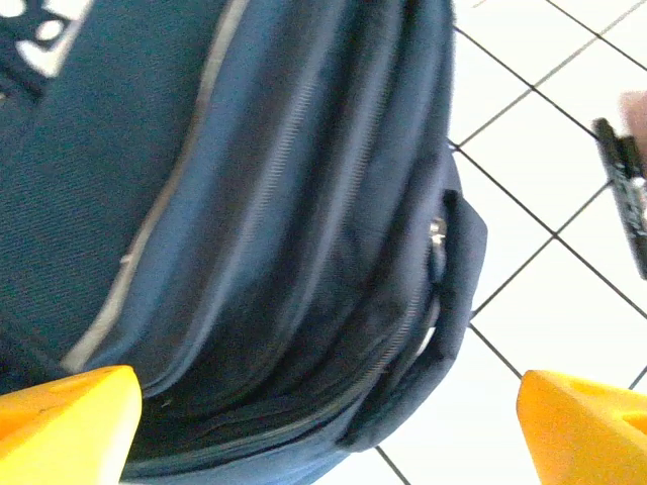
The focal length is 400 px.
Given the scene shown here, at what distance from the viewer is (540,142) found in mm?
329

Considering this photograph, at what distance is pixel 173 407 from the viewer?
0.19 meters

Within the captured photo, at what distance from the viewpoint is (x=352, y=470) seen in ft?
0.78

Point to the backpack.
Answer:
(263,232)

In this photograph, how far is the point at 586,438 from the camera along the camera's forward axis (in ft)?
0.24

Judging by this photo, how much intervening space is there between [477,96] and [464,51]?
54 millimetres

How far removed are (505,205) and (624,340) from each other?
12.1cm

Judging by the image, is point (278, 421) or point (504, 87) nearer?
point (278, 421)

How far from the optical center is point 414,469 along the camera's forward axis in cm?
23.8

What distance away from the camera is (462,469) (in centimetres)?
23.9

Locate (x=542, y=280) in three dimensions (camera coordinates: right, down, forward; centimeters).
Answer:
(15.8, 2.5, 28.5)

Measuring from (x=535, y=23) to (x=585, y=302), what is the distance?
27.3 cm

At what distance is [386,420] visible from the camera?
188 millimetres

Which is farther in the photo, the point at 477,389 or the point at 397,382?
the point at 477,389

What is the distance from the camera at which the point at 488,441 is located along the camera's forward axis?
24.5 cm

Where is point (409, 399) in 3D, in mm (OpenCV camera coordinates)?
(42, 74, 190)

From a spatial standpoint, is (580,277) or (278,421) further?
(580,277)

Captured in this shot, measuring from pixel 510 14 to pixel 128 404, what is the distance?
452 millimetres
